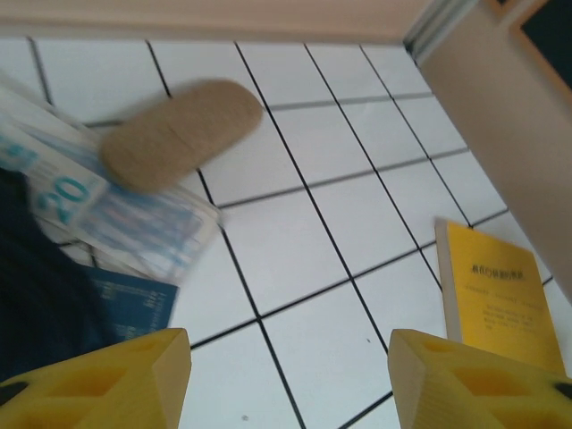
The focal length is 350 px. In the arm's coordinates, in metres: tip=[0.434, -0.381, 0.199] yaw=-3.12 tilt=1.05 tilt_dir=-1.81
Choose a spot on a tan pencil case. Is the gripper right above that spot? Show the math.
Tan pencil case: at (179, 132)
Spot straight below the gripper: (178, 391)
Error right in the image ≈ -0.034 m
Error up in the image ≈ 0.180 m
Image right, in the arm's axes = (cos(yaw), sin(yaw)) = (cos(-3.12), sin(-3.12)) = (-1.000, -0.022)
Image up, in the arm's axes = (-sin(yaw), cos(yaw)) = (0.022, -1.000)
Move = error right × image right + error up × image up = -0.034 × (-1.000, -0.022) + 0.180 × (0.022, -1.000) = (0.038, -0.179) m
New position = tip + move = (0.434, -0.381) + (0.038, -0.179) = (0.472, -0.560) m
Distance to move = √(0.038² + (-0.179)²) = 0.183 m
Lined up (within 0.02 m)? 0.183 ≥ 0.02, so no
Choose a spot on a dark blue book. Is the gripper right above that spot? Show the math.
Dark blue book: at (132, 305)
Spot straight below the gripper: (178, 391)
Error right in the image ≈ -0.040 m
Error up in the image ≈ 0.050 m
Image right, in the arm's axes = (cos(yaw), sin(yaw)) = (cos(-3.12), sin(-3.12)) = (-1.000, -0.022)
Image up, in the arm's axes = (-sin(yaw), cos(yaw)) = (0.022, -1.000)
Move = error right × image right + error up × image up = -0.040 × (-1.000, -0.022) + 0.050 × (0.022, -1.000) = (0.041, -0.049) m
New position = tip + move = (0.434, -0.381) + (0.041, -0.049) = (0.475, -0.430) m
Distance to move = √(0.041² + (-0.049)²) = 0.064 m
Lined up (within 0.02 m)? 0.064 ≥ 0.02, so no
